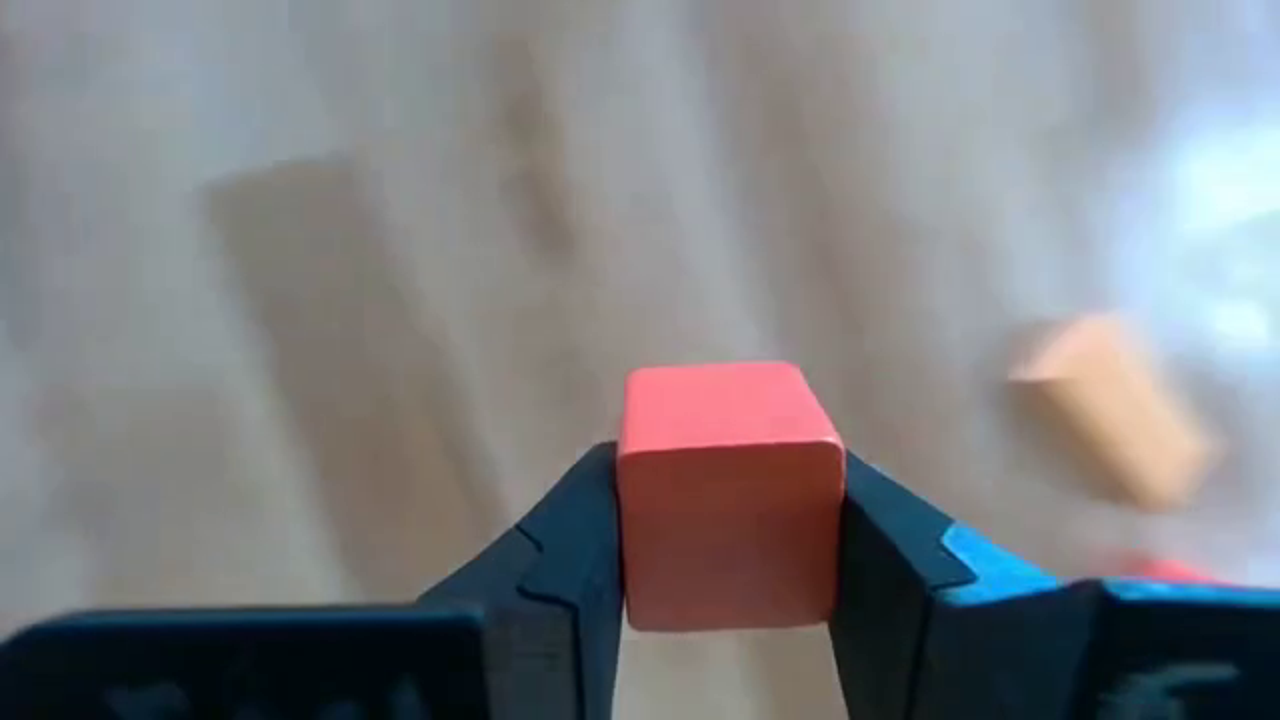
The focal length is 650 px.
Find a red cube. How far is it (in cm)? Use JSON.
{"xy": [727, 493], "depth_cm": 8.3}
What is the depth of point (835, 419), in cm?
19.9
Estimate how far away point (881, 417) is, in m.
0.202
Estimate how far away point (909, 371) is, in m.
0.204
